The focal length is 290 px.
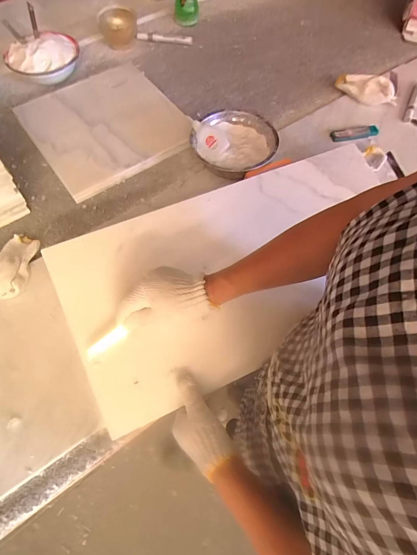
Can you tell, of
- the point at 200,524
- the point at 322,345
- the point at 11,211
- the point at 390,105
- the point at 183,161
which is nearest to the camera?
the point at 322,345

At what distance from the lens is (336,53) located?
83.4 cm

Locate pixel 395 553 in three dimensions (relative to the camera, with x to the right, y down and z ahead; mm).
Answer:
(82, 123, 123)

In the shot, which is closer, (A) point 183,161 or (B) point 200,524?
(A) point 183,161

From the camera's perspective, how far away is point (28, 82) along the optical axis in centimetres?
69.7

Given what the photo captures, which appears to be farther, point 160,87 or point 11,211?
point 160,87

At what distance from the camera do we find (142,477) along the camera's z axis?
0.965 meters

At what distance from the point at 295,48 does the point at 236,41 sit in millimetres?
153

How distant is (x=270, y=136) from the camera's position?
60.4 centimetres

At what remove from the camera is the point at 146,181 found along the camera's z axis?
23.81 inches

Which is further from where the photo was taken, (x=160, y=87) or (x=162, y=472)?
(x=162, y=472)

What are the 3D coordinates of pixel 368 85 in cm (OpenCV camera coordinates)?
(34.0, -40.6, 70.4)

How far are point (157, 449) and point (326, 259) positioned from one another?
0.966 metres

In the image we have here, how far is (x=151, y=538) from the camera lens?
2.923 ft

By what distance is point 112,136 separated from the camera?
2.096 ft

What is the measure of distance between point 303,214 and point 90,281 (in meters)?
0.383

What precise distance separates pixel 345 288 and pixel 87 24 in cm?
104.4

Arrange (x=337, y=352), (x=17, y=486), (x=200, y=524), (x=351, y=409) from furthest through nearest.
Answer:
(x=200, y=524), (x=17, y=486), (x=337, y=352), (x=351, y=409)

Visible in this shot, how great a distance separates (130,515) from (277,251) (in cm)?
106.6

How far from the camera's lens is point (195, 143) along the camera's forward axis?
23.14 inches

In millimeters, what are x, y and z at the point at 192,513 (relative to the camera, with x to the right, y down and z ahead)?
(-57, 824, 940)

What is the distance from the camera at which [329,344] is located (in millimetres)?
191

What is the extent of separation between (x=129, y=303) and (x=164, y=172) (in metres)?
0.346
